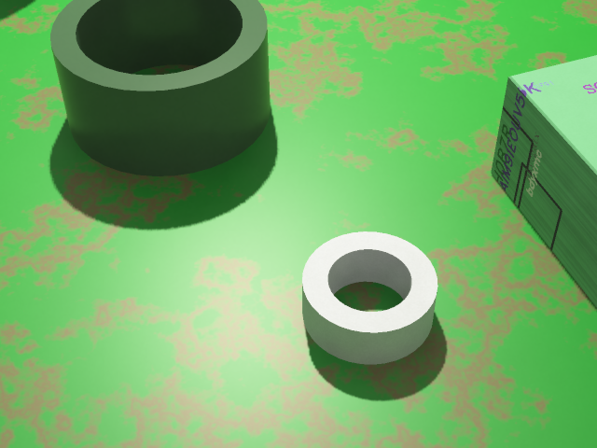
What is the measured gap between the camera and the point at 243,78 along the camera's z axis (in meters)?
0.417

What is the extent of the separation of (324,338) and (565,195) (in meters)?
0.112

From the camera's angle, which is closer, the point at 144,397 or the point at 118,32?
the point at 144,397

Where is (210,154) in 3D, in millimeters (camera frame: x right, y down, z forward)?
(-40, -32, 429)

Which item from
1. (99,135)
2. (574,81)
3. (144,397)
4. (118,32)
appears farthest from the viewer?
(118,32)

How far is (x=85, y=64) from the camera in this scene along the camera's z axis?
411 mm

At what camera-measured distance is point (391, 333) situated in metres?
0.343

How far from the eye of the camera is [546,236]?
396 mm

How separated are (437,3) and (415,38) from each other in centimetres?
3.9

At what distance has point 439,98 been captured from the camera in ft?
1.545

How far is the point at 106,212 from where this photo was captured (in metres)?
0.415

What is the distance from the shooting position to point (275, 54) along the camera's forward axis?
499mm

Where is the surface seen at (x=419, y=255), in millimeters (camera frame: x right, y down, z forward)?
(47, 12, 369)

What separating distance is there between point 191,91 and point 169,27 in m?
0.089

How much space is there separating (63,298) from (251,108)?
122 millimetres

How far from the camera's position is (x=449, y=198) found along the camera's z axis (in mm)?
419

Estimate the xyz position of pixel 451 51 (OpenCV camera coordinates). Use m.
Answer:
(0.081, -0.091, 0.499)

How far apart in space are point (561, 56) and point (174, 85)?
0.215 metres

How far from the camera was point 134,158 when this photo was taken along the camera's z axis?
42.5 centimetres

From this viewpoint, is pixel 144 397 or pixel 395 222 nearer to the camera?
pixel 144 397

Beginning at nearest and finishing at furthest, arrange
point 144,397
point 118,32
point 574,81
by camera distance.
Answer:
point 144,397 < point 574,81 < point 118,32

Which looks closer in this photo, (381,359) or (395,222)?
(381,359)
